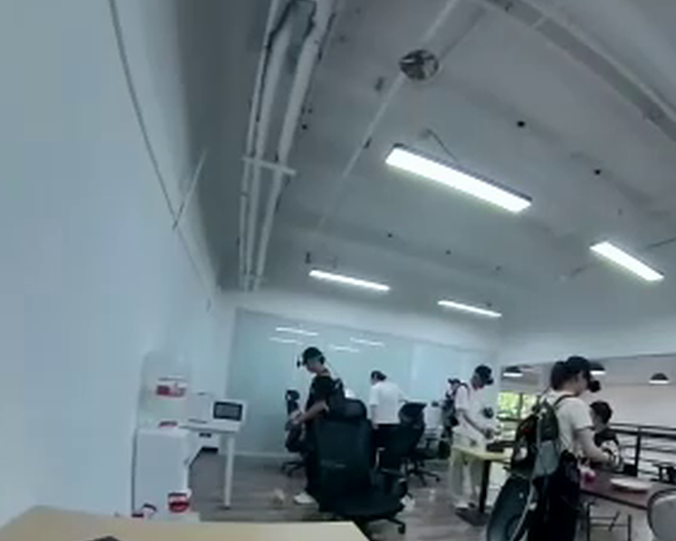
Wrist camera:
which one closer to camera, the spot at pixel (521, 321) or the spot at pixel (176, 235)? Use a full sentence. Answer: Measured from the camera, the closer of the spot at pixel (521, 321) and the spot at pixel (176, 235) is the spot at pixel (176, 235).
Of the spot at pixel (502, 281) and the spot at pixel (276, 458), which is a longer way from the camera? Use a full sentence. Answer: In this photo, of the spot at pixel (502, 281) and the spot at pixel (276, 458), the more distant one is the spot at pixel (502, 281).
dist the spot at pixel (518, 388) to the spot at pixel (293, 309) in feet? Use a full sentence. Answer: The 3D distance between the spot at pixel (518, 388) and the spot at pixel (293, 309) comes to 12 ft.
